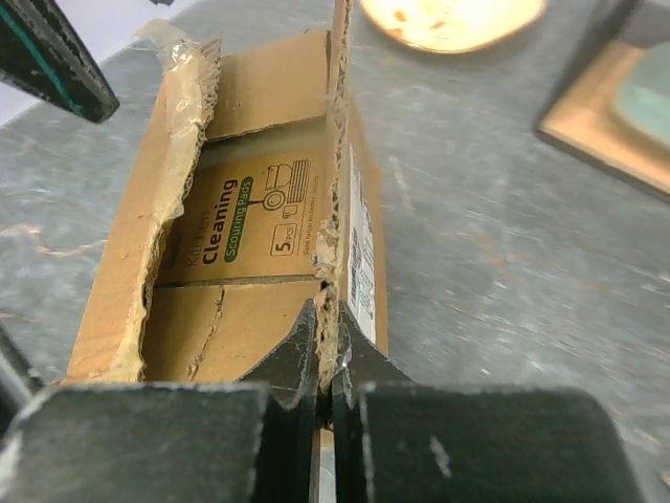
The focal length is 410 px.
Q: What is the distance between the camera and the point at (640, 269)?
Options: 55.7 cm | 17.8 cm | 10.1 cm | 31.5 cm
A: 31.5 cm
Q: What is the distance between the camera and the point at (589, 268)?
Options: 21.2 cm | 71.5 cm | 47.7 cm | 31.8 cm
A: 31.8 cm
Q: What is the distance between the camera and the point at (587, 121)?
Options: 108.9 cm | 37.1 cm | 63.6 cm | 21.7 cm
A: 37.1 cm
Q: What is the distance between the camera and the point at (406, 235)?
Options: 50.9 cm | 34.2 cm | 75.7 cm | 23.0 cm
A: 34.2 cm
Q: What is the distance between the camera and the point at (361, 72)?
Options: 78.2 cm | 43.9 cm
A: 43.9 cm
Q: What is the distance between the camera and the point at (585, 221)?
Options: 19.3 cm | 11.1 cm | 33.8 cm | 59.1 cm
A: 33.8 cm
